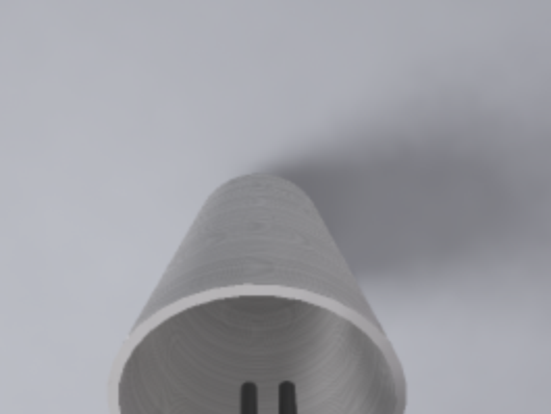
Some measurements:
What's the z-distance of the cup at 256,342 from the camera? (in cm)
About 21.1 centimetres.
Distance of the spot at pixel 250,102 from camera < 10 centimetres? (Y/N)
N.
Would you say the spot at pixel 473,286 sits under 60 centimetres away from the camera? (Y/N)
Y.
Report the point-to-point distance between the cup at 256,342 and the spot at pixel 315,396. (in cm)
About 4.3 centimetres.
Is the spot at pixel 275,311 at less than 50 centimetres from the camera? (Y/N)
Y.
Is the spot at pixel 437,238 or is the spot at pixel 315,396 the farther one from the camera?
The spot at pixel 437,238.
The spot at pixel 377,53 is how far from the camera? (in cm)
About 21.2 centimetres.
The spot at pixel 198,325 is how far from the camera? (in cm)
About 20.2 centimetres.
